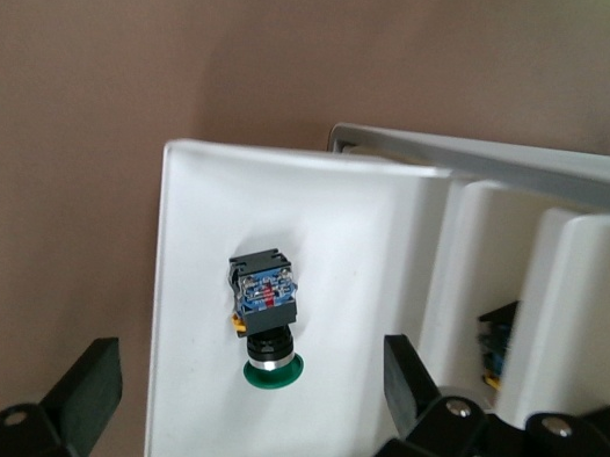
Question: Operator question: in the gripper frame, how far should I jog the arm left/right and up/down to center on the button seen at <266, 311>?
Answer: Right: 2 mm / down: 27 mm.

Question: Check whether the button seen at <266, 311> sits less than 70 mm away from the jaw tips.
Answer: No.

